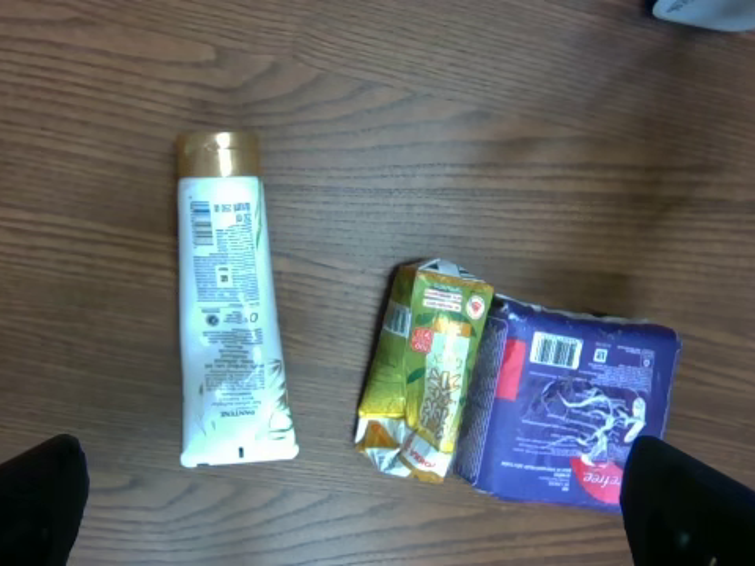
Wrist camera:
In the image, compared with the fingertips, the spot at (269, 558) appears lower.
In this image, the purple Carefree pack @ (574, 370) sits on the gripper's right.
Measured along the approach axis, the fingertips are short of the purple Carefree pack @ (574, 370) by 0.190 meters.
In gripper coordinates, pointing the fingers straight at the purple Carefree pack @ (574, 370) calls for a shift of 0.144 meters right and 0.114 meters down.
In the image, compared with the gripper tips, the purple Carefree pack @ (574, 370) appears higher.
